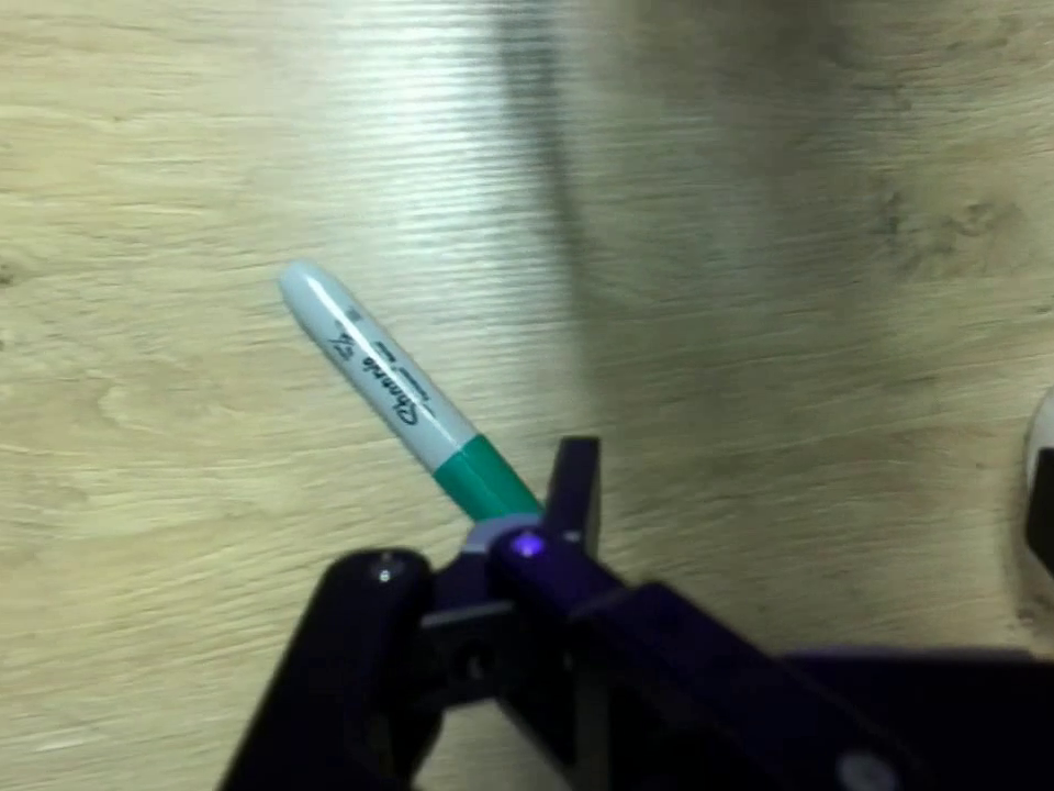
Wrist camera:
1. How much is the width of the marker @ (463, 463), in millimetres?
22mm.
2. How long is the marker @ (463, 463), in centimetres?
12.1cm.
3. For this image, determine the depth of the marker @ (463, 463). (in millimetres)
294mm.
